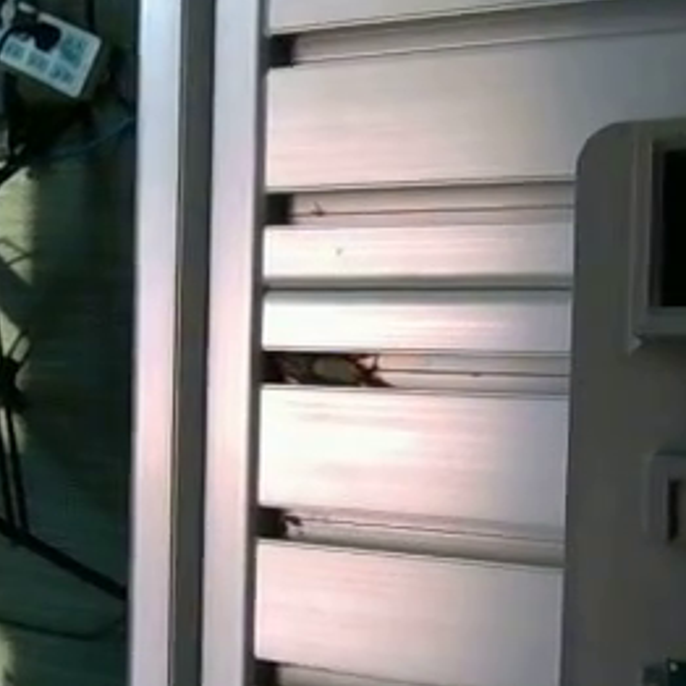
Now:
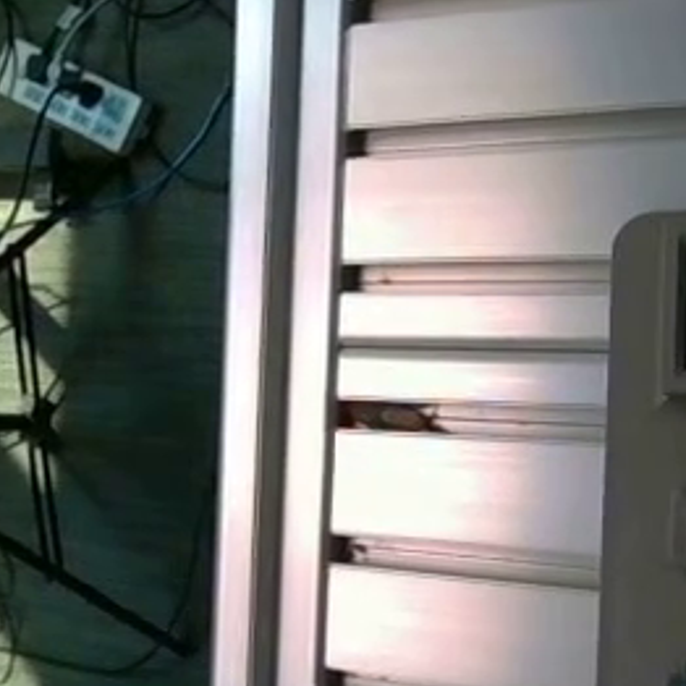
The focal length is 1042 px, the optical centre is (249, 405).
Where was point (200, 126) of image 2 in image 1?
hidden
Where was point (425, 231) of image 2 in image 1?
[360, 151]
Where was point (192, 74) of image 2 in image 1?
hidden
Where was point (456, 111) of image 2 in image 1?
[394, 8]
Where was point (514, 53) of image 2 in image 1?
out of view
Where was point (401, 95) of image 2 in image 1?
out of view
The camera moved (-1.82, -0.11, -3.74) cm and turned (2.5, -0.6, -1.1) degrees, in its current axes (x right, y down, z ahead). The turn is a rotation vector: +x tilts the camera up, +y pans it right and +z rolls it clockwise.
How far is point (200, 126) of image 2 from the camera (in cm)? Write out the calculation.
Match in image 1: hidden, so can't triangulate
Estimated depth ≈ 113.3 cm
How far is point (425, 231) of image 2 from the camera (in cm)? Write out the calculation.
Match in image 1: (360, 151)
Lens distortion: small
With the camera's turn undone = (360, 151) rotated by (-2.5, 0.6, 1.1) degrees = (374, 201)
Shift in x = 374 − 425 = -51 px
Pixels from centre = 374 − 249 = 125 px
Depth = (focal length × move right − pixels from centre × move ahead) ÷ shift = (1042 × (-1.82) − 125 × (-3.74)) ÷ (-51) = (-1896.44 − (-467.5)) ÷ (-51) = -1428.94 ÷ (-51) = 28.0 cm
